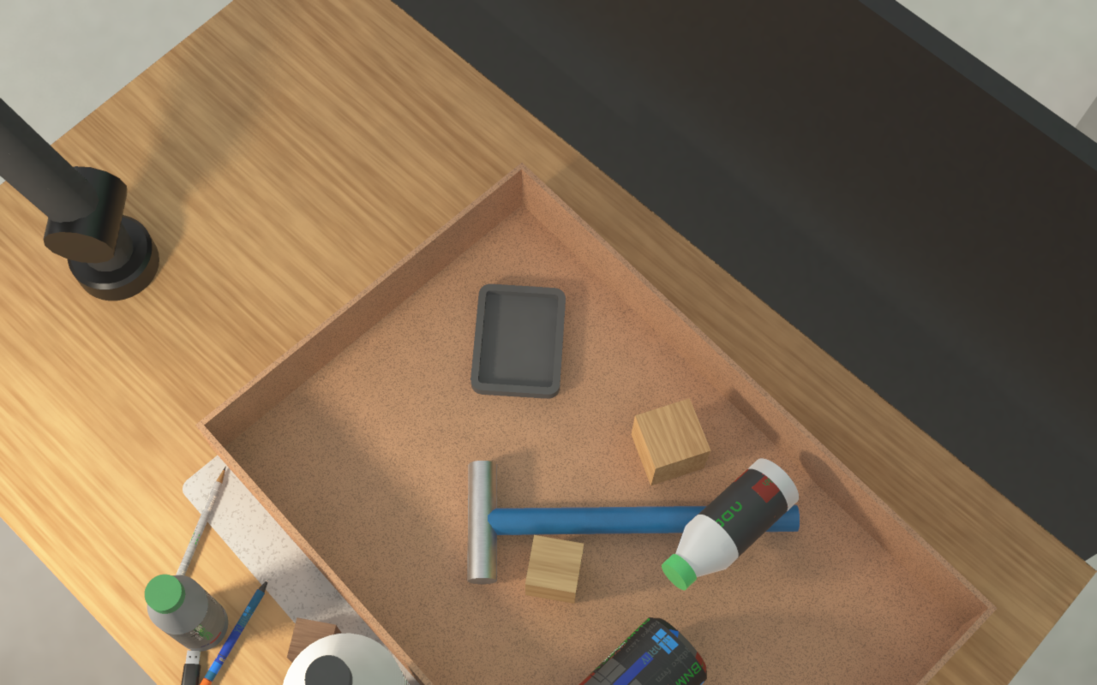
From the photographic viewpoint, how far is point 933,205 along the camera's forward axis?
1.152m

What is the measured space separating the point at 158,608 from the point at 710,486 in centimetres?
50.7

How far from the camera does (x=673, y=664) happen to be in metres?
1.122

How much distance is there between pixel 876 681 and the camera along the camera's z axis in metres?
1.188

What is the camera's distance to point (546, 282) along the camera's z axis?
4.388 ft

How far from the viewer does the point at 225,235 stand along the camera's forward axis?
1361 millimetres

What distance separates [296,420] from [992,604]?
0.654 meters

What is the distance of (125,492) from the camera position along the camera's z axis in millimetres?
1254

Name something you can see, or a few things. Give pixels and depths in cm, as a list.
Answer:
- pen (200, 525): 123.3 cm
- block (670, 442): 121.6 cm

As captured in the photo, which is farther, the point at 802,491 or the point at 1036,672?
the point at 1036,672

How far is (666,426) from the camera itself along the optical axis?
122.2 cm

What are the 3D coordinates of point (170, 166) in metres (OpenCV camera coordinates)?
(-0.395, -0.184, 1.391)

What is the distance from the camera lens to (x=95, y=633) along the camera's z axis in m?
2.127

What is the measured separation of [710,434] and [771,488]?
0.370 ft

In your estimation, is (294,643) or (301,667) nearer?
(301,667)

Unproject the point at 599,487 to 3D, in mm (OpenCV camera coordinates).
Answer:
(48, 137, 1255)

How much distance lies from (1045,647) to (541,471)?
123.8cm

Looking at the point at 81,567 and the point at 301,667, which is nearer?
the point at 301,667
